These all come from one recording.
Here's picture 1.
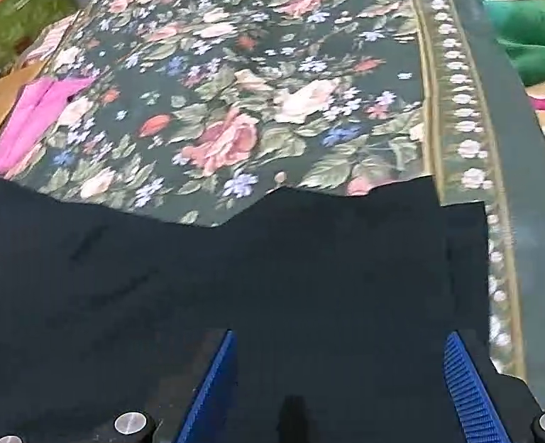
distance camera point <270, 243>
It's about 19.8 cm away.
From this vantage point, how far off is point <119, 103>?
Close to 39.3 cm.
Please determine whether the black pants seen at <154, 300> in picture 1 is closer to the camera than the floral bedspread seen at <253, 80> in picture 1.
yes
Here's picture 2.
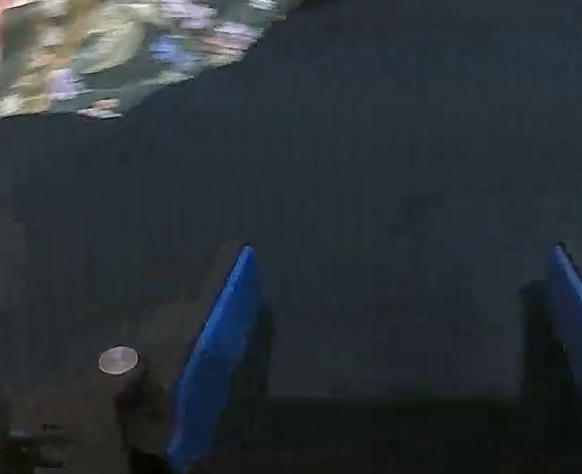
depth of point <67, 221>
I'd say 21.0 cm.
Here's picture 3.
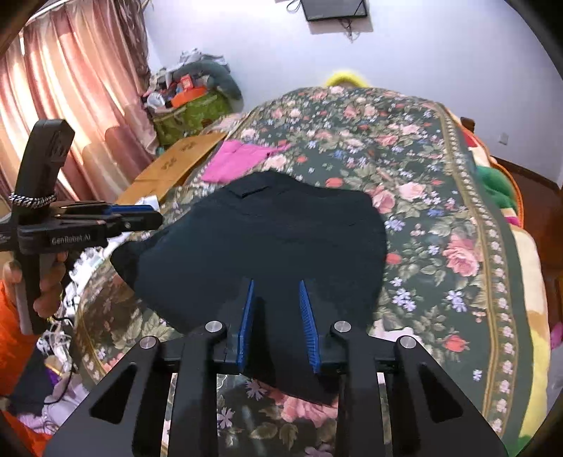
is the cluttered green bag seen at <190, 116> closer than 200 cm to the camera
yes
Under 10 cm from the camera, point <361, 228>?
no
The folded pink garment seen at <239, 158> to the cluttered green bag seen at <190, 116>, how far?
Estimated: 115.9 cm.
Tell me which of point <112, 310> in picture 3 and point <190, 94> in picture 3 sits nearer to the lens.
Point <112, 310> in picture 3, by the look of it.
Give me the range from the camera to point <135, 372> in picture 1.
17.7 cm from the camera.
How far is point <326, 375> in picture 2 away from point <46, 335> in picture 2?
It's about 10.9 cm.
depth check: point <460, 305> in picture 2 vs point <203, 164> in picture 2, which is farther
Point <203, 164> in picture 2, I'd say.
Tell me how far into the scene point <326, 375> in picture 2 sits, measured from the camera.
14.6 cm from the camera.
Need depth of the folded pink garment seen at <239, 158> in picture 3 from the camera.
Depth: 57.1 cm.
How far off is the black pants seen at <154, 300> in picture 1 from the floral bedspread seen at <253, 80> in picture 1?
About 22.0 cm, straight-line.
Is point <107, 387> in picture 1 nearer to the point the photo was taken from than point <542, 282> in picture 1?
no
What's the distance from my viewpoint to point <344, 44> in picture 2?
I'd estimate 19.9 cm.
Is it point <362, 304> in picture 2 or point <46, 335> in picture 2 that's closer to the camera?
Point <362, 304> in picture 2 is the nearer one.
